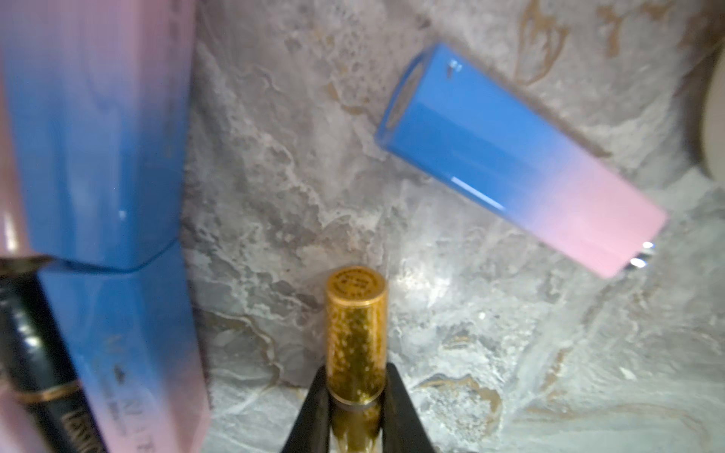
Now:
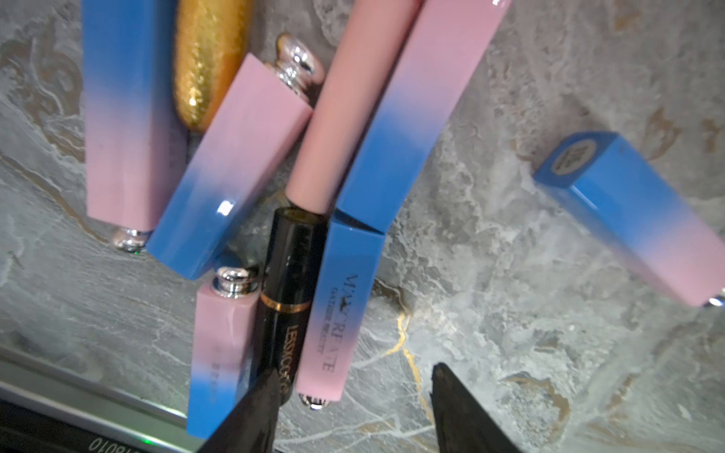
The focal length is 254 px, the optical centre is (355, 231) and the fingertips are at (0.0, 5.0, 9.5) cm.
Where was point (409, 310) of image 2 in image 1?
[270, 338]
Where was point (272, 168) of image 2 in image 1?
out of view
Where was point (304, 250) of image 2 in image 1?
[16, 320]
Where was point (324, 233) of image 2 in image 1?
[39, 290]
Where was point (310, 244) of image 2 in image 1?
[19, 309]
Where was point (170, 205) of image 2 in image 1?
out of view
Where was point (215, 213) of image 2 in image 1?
out of view
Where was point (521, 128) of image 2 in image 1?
[336, 64]
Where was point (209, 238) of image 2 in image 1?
out of view
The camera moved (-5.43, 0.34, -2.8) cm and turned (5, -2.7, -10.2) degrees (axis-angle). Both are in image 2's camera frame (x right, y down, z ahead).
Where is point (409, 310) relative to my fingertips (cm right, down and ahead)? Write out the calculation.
Match in image 1: (270, 338)
Lens distortion: small
Without the rotation = (270, 338) rotated by (-5, 2.7, 10.2) degrees = (260, 347)
Parallax in x = 260 - 409 = -149 px
Pixels from centre = 260 - 355 = -95 px
Depth = (focal length * move right - pixels from centre * move ahead) / parallax = (254 * (-5.43) - (-95) * (-2.8)) / (-149) = (-1379.22 - 266) / (-149) = -1645.22 / (-149) = 11.0 cm
Right of the camera ~ 2.3 cm
Down from the camera ~ 3.2 cm
From the fingertips = (right, down, depth) - fingertips = (2.3, 3.2, 11.0) - (0.0, 5.0, 9.5) = (2.3, -1.8, 1.5) cm
Would the fingertips close on that exact spot? no
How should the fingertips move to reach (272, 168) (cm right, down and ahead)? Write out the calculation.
Match in image 1: out of view, so can't triangulate
Depth ~ 8.1 cm
Right of the camera = (x - centre x) * depth / focal length = (272 - 355) * 8.1 / 254 = -2.6 cm
Down from the camera = (y - centre y) * depth / focal length = (168 - 231) * 8.1 / 254 = -2.0 cm
From the fingertips = (right, down, depth) - fingertips = (-2.6, -2.0, 8.1) - (0.0, 5.0, 9.5) = (-2.6, -7.0, -1.4) cm
Would the fingertips close on that exact spot? no
